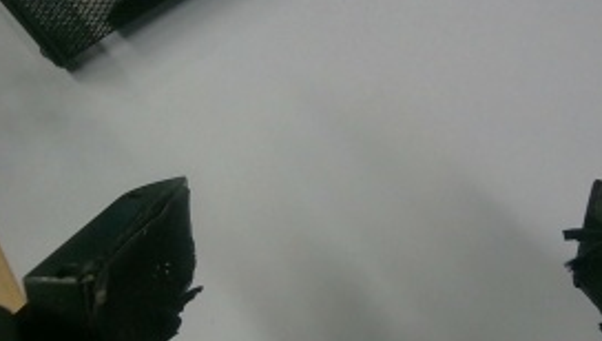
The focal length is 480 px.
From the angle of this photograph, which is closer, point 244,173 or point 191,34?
point 244,173

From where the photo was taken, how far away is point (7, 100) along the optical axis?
288mm

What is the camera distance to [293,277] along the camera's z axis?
0.203 m

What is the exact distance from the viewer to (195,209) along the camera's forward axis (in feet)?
0.751

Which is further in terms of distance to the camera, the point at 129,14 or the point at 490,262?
the point at 129,14

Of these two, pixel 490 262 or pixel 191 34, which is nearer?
pixel 490 262

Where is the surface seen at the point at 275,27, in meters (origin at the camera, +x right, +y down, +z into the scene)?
(-0.014, -0.084, 0.288)

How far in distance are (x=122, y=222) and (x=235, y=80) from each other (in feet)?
0.658

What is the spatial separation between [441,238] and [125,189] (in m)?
0.153

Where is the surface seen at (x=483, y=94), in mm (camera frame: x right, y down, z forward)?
(93, -39, 239)

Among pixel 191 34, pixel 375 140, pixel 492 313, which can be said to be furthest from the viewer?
pixel 191 34

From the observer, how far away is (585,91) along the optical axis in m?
0.230

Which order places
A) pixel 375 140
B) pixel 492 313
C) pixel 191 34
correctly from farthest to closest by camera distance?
pixel 191 34 > pixel 375 140 > pixel 492 313

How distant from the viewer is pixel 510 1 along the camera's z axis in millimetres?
271

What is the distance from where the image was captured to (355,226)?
0.212 metres

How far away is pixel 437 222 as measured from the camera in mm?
206

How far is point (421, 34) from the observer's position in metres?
0.268

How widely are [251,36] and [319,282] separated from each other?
156mm

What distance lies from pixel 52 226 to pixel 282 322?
0.123 metres

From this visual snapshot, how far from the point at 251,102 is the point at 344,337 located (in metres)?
0.132

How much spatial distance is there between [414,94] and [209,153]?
0.109 m

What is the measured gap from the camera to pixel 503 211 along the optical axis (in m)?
0.204

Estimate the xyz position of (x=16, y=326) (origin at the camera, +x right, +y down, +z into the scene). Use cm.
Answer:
(-3.7, 2.0, 6.4)
